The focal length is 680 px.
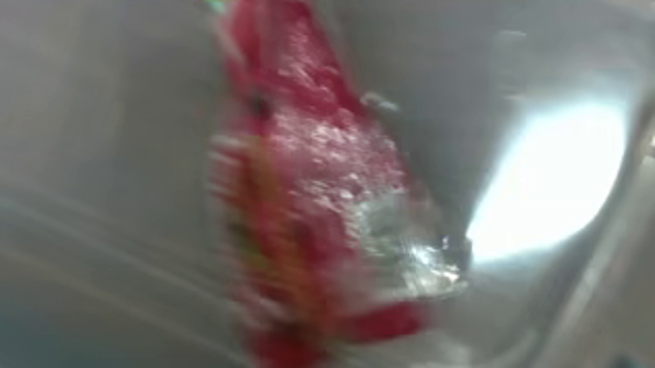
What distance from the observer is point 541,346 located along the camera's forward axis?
0.218m

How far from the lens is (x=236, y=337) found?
0.234 meters

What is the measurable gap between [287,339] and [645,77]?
0.457ft

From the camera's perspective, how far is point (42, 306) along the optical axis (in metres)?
0.242

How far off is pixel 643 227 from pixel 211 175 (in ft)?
0.471

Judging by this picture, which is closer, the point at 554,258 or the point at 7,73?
the point at 554,258

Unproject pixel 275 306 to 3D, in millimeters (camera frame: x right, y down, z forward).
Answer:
(-15, 36, 199)

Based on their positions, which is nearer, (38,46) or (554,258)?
(554,258)

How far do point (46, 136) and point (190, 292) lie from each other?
0.071 meters

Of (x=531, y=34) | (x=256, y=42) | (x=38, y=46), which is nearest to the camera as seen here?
(x=256, y=42)

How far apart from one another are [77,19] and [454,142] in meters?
0.130

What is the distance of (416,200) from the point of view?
220mm

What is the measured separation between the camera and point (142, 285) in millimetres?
237

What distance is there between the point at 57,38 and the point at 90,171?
0.044 metres

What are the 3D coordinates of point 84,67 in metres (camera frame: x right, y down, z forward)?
(-0.079, -0.038, 0.236)

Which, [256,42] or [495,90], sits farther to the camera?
[495,90]

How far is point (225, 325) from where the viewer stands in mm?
234

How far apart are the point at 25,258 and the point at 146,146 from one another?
0.059 metres

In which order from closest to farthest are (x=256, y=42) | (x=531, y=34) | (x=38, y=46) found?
(x=256, y=42)
(x=531, y=34)
(x=38, y=46)

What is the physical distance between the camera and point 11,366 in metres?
0.244

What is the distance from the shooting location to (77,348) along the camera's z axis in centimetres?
24.1

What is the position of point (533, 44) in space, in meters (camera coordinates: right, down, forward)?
(0.066, -0.044, 0.216)

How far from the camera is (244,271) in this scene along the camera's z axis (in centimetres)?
20.2
